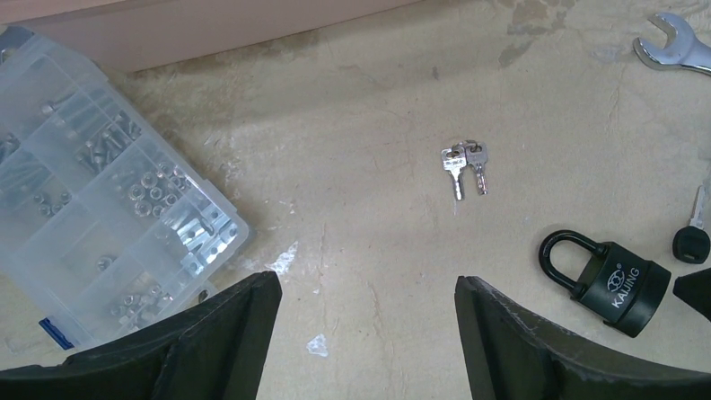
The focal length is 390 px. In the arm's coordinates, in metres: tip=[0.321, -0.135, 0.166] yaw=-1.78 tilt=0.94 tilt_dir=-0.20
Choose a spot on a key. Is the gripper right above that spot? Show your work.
Key: pixel (452, 155)
Going straight down, the gripper lands at: (376, 269)
Gap right in the image ≈ 0.060 m
Gap up in the image ≈ 0.090 m
Image right, in the arm's axes = (cos(yaw), sin(yaw)) = (cos(-1.78), sin(-1.78)) = (-0.208, -0.978)
Image up, in the arm's axes = (-sin(yaw), cos(yaw)) = (0.978, -0.208)
Move = gap right * image right + gap up * image up = 0.060 * (-0.208, -0.978) + 0.090 * (0.978, -0.208) = (0.076, -0.077) m
Goal = tip + move = (0.321, -0.135) + (0.076, -0.077) = (0.397, -0.212) m
Length of the move = sqrt(0.076^2 + (-0.077)^2) = 0.108 m
Lined up (within 0.02 m)? 0.108 >= 0.02, so no
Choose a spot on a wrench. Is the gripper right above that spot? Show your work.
Wrench: pixel (686, 54)
Going straight down, the gripper lands at: (376, 269)
Gap right in the image ≈ 0.247 m
Gap up in the image ≈ 0.172 m
Image right, in the arm's axes = (cos(yaw), sin(yaw)) = (cos(-1.78), sin(-1.78)) = (-0.208, -0.978)
Image up, in the arm's axes = (-sin(yaw), cos(yaw)) = (0.978, -0.208)
Move = gap right * image right + gap up * image up = 0.247 * (-0.208, -0.978) + 0.172 * (0.978, -0.208) = (0.117, -0.277) m
Goal = tip + move = (0.321, -0.135) + (0.117, -0.277) = (0.438, -0.412) m
Length of the move = sqrt(0.117^2 + (-0.277)^2) = 0.301 m
Lined up (within 0.02 m)? 0.301 >= 0.02, so no
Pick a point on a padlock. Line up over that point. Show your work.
Padlock: pixel (619, 287)
Going straight down, the gripper lands at: (376, 269)
Gap right in the image ≈ 0.176 m
Gap up in the image ≈ -0.011 m
Image right, in the arm's axes = (cos(yaw), sin(yaw)) = (cos(-1.78), sin(-1.78)) = (-0.208, -0.978)
Image up, in the arm's axes = (-sin(yaw), cos(yaw)) = (0.978, -0.208)
Move = gap right * image right + gap up * image up = 0.176 * (-0.208, -0.978) + (-0.011) * (0.978, -0.208) = (-0.047, -0.170) m
Goal = tip + move = (0.321, -0.135) + (-0.047, -0.170) = (0.274, -0.305) m
Length of the move = sqrt((-0.047)^2 + (-0.170)^2) = 0.176 m
Already lined up (within 0.02 m)? 0.176 >= 0.02, so no
